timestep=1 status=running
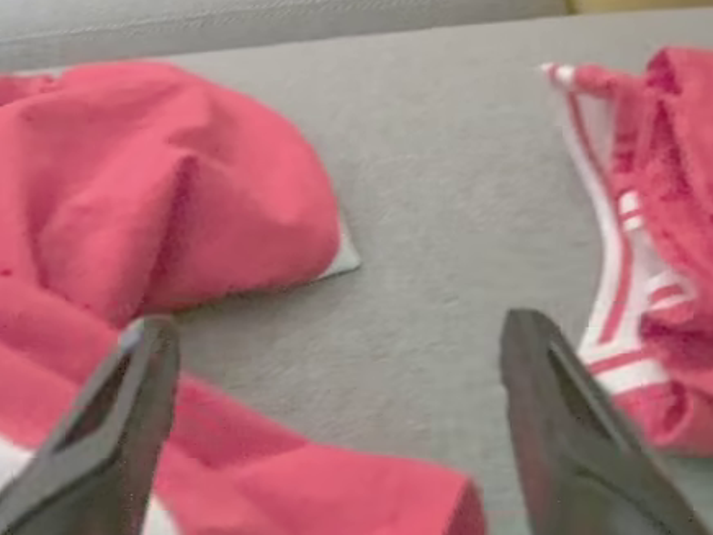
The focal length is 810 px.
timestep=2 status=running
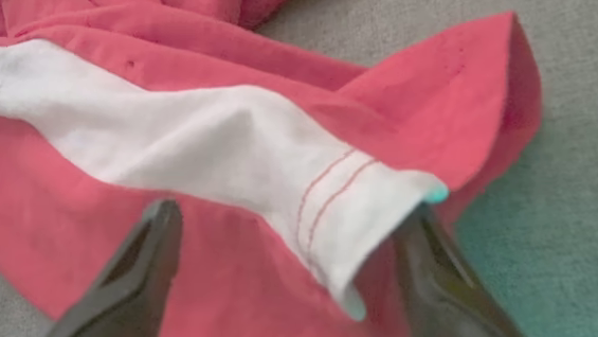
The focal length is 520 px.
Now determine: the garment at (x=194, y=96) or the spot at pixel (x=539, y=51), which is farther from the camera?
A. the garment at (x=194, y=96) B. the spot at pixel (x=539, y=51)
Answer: B. the spot at pixel (x=539, y=51)
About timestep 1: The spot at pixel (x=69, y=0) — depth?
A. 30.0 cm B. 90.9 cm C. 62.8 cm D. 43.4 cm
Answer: C. 62.8 cm
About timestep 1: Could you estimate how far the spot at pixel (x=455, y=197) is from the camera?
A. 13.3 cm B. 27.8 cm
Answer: B. 27.8 cm
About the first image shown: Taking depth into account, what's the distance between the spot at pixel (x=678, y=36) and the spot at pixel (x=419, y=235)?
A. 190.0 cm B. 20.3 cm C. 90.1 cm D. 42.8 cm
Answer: B. 20.3 cm
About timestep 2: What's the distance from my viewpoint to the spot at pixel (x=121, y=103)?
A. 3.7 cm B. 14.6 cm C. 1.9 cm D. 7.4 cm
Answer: B. 14.6 cm
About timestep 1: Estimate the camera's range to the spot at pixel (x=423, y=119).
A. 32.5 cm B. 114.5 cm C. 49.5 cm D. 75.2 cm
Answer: A. 32.5 cm
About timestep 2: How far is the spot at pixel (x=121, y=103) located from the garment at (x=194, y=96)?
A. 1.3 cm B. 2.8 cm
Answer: B. 2.8 cm
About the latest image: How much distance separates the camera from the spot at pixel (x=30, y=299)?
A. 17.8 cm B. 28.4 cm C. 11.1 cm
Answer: A. 17.8 cm
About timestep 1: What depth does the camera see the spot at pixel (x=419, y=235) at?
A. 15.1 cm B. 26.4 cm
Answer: B. 26.4 cm
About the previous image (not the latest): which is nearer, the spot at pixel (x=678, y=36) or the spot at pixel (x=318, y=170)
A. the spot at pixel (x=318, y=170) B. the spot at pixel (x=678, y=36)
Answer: A. the spot at pixel (x=318, y=170)
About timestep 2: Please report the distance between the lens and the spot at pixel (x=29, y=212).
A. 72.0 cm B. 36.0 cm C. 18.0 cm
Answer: C. 18.0 cm
